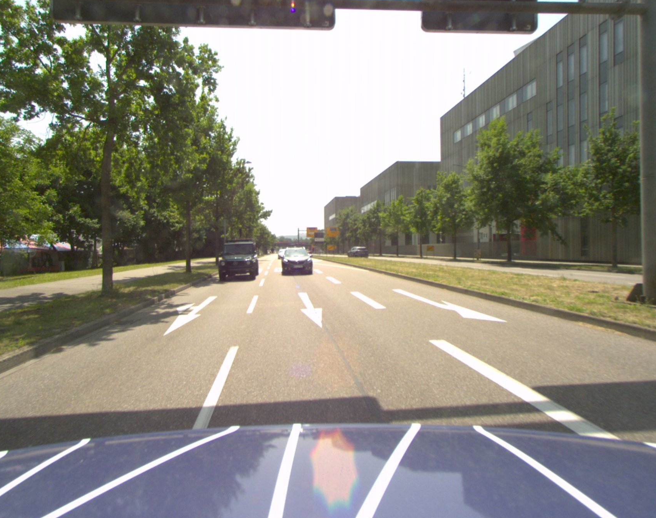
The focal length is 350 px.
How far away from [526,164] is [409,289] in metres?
27.0

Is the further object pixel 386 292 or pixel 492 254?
pixel 492 254

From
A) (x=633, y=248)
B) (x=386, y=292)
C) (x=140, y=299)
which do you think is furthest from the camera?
(x=633, y=248)

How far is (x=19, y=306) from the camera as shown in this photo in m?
9.18

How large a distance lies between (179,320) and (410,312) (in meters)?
5.52

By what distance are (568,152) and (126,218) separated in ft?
137

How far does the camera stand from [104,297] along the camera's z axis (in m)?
10.6

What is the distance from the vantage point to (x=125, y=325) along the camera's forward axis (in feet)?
25.6

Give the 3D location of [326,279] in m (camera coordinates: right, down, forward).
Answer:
(-0.21, 0.98, 17.08)

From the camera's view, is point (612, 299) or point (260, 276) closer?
point (612, 299)

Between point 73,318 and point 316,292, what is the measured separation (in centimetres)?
738

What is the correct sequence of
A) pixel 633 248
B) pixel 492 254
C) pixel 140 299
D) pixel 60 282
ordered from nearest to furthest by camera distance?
pixel 140 299, pixel 60 282, pixel 633 248, pixel 492 254

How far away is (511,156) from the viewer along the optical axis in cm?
2928

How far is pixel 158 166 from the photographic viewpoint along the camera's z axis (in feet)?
42.3

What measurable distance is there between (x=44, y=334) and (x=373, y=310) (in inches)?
278

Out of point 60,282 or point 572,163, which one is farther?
point 572,163

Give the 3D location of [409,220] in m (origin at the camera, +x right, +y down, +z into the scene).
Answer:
(11.86, -5.82, 54.30)

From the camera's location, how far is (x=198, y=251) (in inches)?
2750

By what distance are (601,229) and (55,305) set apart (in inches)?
1523

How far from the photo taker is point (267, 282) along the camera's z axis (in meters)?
16.5

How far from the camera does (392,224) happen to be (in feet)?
205

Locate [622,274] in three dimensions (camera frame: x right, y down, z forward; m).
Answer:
(16.11, 0.81, 21.16)

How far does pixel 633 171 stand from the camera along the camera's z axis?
75.1 feet
